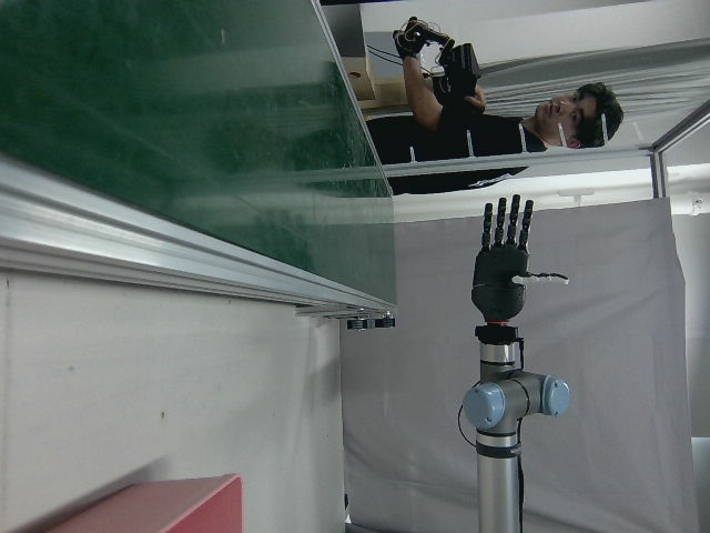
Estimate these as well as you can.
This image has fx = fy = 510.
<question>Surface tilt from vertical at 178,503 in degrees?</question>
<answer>2</answer>
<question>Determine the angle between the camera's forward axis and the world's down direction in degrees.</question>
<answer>81</answer>
